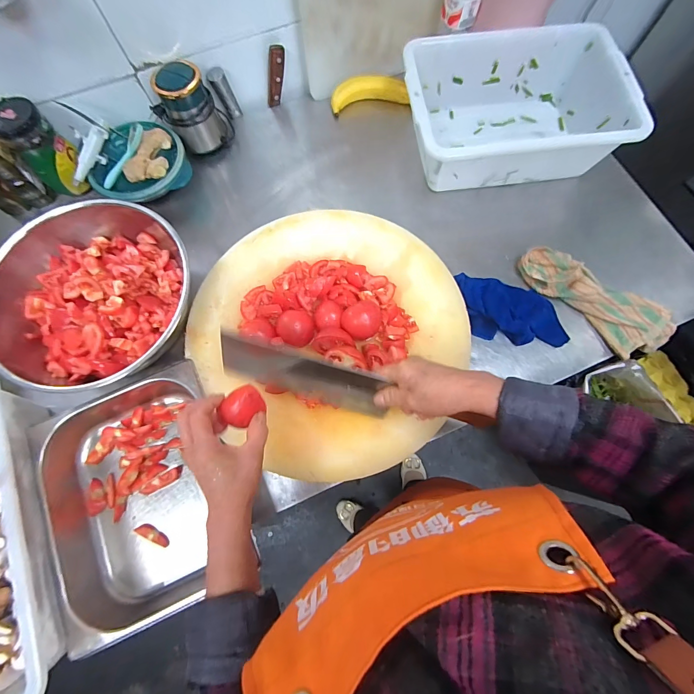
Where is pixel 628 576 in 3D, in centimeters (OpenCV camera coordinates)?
(15.8, 12.9, 19.1)

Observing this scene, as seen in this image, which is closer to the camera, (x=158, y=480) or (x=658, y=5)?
(x=158, y=480)

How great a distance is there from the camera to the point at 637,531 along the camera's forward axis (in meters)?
0.202

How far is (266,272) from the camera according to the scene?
588mm

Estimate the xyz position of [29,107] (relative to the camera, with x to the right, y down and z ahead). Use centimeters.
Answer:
(-52.9, -39.9, 56.9)

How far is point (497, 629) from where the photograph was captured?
18.0 cm

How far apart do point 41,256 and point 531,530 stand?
2.575 feet

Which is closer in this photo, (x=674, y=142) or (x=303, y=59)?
(x=303, y=59)

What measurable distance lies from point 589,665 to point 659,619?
4.6cm

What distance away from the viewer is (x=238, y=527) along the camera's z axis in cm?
36.0

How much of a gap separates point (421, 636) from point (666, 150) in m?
1.777

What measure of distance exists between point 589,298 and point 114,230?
2.802ft

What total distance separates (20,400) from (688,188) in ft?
6.107

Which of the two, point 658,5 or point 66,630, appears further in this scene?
point 658,5

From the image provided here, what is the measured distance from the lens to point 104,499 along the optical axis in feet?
1.793

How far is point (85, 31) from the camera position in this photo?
1.852 ft

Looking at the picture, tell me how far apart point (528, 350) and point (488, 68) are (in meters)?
0.584

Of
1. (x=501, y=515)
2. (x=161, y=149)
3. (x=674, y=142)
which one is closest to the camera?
(x=501, y=515)

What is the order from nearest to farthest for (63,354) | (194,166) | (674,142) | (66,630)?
1. (66,630)
2. (63,354)
3. (194,166)
4. (674,142)

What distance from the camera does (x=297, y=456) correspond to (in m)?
0.507

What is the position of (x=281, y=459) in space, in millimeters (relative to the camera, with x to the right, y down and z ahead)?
(-97, 166, 505)

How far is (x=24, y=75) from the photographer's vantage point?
0.582 m

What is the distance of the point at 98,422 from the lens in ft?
1.885
